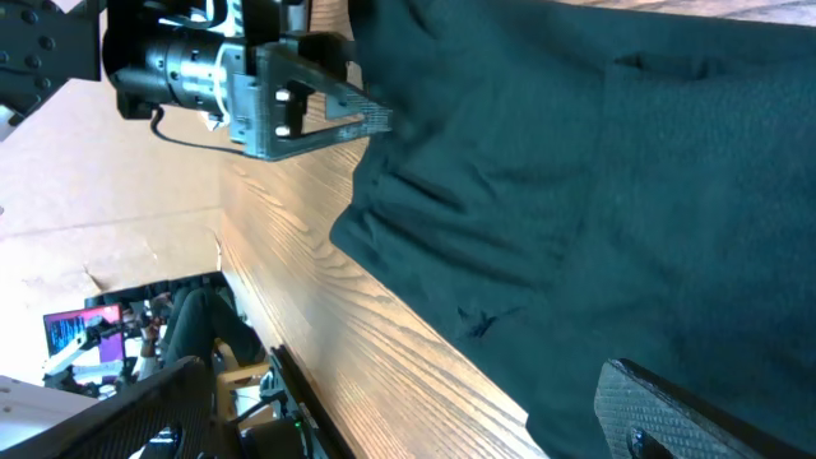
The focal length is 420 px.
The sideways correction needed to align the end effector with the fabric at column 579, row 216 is 3.4 inches right.
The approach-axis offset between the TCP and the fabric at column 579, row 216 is 4.6 inches.
